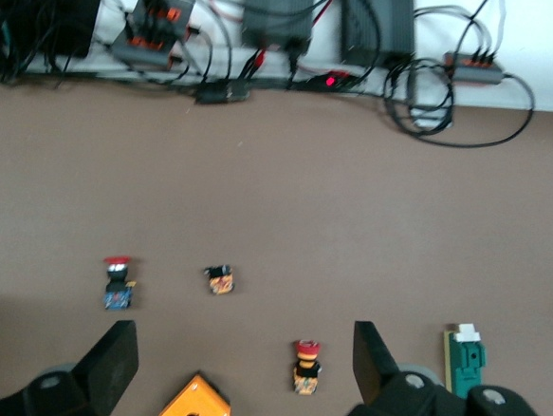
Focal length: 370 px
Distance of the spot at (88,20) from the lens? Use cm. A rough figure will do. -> 62 cm
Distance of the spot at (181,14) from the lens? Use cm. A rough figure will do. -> 62 cm
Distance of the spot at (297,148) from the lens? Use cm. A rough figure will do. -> 63 cm
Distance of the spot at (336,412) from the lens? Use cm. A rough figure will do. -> 58 cm
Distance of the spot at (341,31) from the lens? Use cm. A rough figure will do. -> 65 cm
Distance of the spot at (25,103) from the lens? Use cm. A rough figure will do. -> 60 cm
